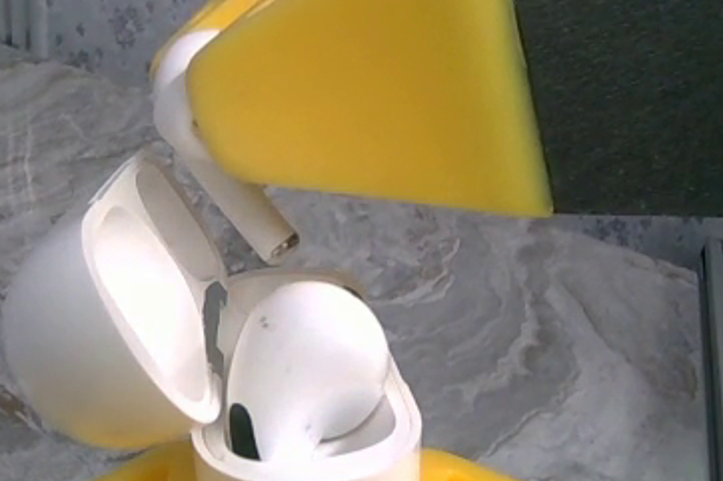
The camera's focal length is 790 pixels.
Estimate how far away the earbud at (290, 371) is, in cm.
6.9
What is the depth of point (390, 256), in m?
0.579
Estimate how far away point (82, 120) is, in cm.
69.1
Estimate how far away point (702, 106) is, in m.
0.081
